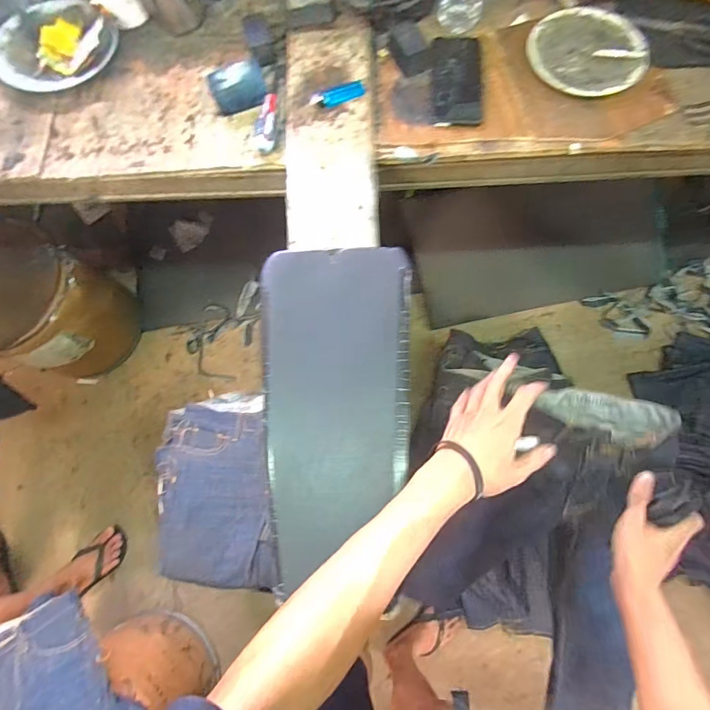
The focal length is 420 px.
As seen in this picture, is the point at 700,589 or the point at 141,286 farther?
the point at 141,286

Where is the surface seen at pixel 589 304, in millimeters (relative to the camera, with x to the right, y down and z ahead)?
(795, -173, 1425)

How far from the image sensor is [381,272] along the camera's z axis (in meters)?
0.561

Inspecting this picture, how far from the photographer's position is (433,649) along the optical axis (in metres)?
1.182

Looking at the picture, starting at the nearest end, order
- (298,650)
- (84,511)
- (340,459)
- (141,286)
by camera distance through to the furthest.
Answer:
1. (298,650)
2. (340,459)
3. (84,511)
4. (141,286)

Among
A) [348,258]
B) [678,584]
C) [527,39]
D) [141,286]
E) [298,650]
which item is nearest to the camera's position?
[298,650]

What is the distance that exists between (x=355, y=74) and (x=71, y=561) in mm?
1471

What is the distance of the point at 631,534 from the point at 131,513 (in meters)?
1.343

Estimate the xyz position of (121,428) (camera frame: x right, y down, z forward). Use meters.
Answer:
(-0.786, 0.246, 1.440)

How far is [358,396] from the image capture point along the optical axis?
1.772 feet

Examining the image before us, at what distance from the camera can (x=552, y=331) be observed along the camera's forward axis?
1417 mm

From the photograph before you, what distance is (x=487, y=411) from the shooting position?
1.460 feet

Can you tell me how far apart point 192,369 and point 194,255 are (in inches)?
16.69

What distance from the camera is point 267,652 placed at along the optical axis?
12.61 inches

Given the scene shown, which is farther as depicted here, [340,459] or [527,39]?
[527,39]

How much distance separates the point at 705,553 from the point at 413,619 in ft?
2.811

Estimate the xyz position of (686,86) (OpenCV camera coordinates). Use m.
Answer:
(0.511, -0.415, 0.643)

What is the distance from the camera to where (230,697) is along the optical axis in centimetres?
29.4

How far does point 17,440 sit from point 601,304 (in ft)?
6.495

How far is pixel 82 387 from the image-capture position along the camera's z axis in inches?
57.18

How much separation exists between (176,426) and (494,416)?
0.663 m

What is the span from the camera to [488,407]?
0.452 meters

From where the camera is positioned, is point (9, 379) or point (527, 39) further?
point (9, 379)
